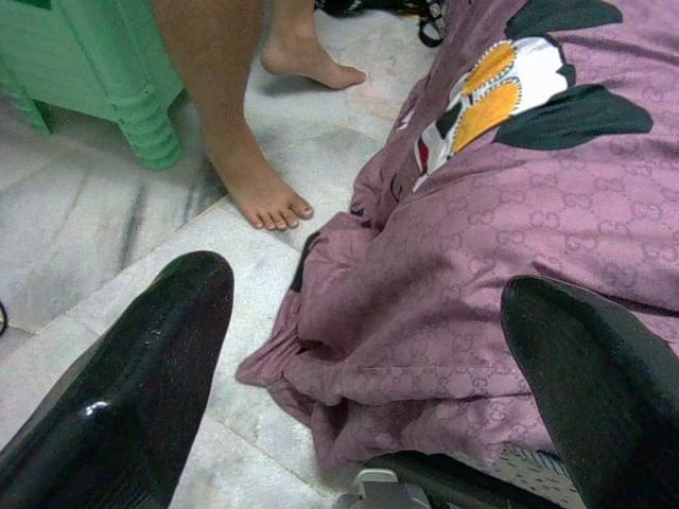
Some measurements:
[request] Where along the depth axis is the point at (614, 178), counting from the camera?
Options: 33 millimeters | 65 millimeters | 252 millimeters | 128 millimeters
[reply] 252 millimeters
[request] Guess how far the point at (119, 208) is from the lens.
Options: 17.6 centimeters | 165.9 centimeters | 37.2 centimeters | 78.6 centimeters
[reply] 78.6 centimeters
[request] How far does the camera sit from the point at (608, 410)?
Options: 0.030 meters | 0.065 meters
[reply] 0.065 meters
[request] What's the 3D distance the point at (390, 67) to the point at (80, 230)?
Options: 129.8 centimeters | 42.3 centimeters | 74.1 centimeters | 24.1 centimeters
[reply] 74.1 centimeters
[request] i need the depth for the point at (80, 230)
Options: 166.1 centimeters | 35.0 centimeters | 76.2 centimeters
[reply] 76.2 centimeters
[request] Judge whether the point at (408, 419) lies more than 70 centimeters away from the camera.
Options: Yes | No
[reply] No
